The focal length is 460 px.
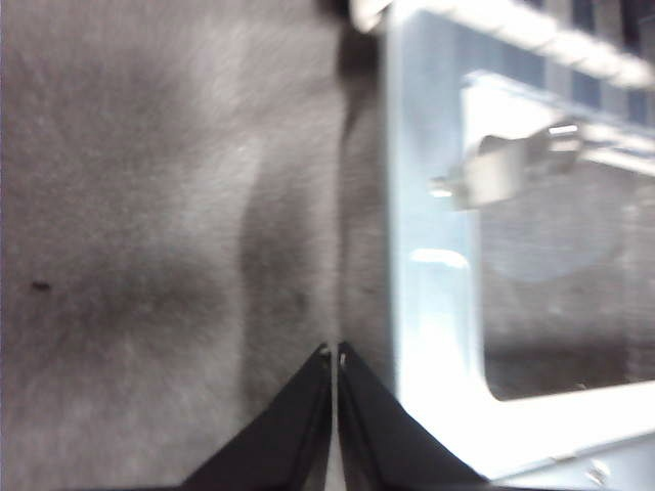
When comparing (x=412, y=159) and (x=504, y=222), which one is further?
(x=504, y=222)

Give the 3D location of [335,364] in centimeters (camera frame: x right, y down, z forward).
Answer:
(0.0, 3.1, 12.3)

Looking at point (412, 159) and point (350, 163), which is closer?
point (412, 159)

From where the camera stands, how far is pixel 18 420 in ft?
0.37

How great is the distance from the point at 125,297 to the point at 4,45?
7.5cm

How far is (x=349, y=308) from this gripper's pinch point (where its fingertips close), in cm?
4.2

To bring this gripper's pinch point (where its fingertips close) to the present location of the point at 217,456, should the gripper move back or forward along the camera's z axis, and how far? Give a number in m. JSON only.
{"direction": "back", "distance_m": 0.048}

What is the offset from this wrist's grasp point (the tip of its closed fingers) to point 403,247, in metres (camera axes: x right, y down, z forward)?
(0.019, -0.029, 0.011)

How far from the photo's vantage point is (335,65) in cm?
17.7

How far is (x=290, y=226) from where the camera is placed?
0.518 ft

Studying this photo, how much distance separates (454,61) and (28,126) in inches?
5.08

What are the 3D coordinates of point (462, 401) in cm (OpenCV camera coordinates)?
(3.7, 4.5, 13.6)

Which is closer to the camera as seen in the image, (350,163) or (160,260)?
(160,260)

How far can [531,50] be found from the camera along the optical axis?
174 millimetres

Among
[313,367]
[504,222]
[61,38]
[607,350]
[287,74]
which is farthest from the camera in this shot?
[607,350]

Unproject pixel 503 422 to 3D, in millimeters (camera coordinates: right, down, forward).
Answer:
(52, 55, 145)

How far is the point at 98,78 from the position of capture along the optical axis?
0.445 ft

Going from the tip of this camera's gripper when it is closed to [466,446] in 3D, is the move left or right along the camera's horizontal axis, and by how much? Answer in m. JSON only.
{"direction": "right", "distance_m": 0.037}

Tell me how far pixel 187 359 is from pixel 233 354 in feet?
0.04

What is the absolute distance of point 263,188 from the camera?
0.15 m

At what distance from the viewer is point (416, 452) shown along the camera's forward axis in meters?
0.07

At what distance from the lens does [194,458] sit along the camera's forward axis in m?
0.13

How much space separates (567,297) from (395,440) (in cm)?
17.9

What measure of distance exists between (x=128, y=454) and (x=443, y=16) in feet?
0.53

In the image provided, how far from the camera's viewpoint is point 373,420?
0.08 meters

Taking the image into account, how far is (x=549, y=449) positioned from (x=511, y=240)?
0.294 ft

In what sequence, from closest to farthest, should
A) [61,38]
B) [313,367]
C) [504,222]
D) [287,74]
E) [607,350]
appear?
[313,367]
[61,38]
[287,74]
[504,222]
[607,350]
